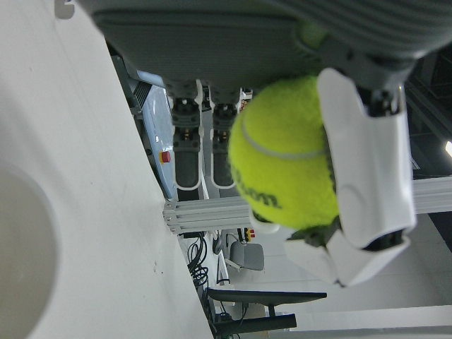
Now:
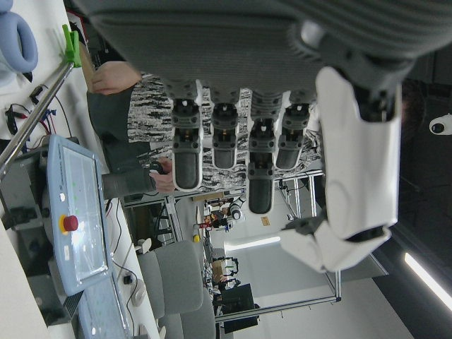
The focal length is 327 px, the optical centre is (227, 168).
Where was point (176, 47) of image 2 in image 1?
on the gripper
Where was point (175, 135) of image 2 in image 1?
moved
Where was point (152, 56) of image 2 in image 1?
on the gripper
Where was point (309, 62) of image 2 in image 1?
on the gripper
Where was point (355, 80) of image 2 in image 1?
on the gripper
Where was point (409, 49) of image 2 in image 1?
on the gripper
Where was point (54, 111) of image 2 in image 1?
out of view
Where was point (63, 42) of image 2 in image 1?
out of view
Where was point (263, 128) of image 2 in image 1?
moved
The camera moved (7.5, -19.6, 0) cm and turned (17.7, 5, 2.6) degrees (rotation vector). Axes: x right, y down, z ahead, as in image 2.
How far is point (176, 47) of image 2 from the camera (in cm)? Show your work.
In image 1: it moves with the camera, so can't triangulate
Depth ≈ 8.4 cm
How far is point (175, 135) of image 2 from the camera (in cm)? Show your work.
In image 1: it moved, so can't triangulate
Depth ≈ 19.8 cm
